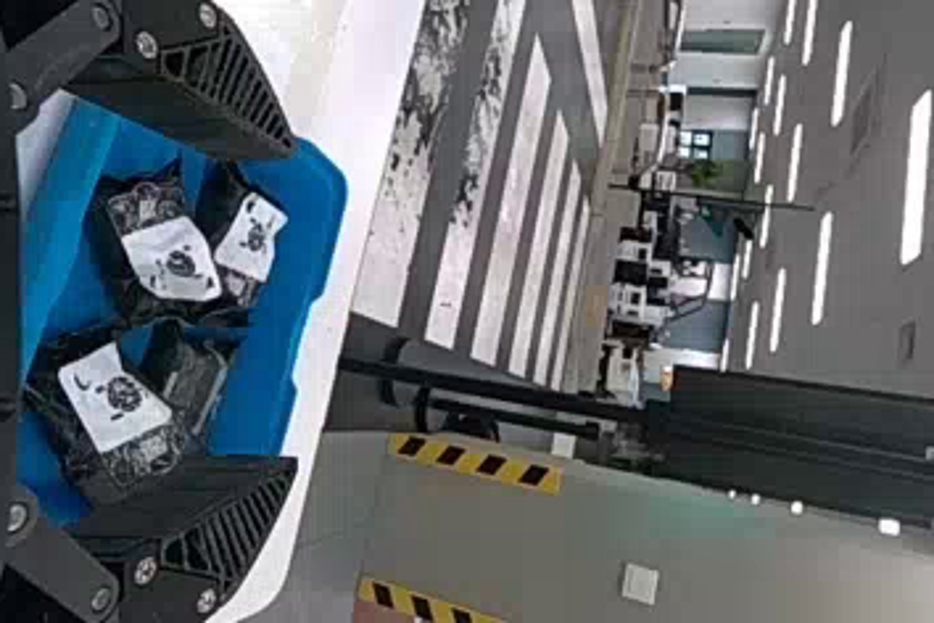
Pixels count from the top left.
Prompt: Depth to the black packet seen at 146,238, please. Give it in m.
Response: The camera is 0.382 meters from the black packet seen at 146,238.

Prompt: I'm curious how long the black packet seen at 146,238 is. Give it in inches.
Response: Somewhere around 3.9 inches.

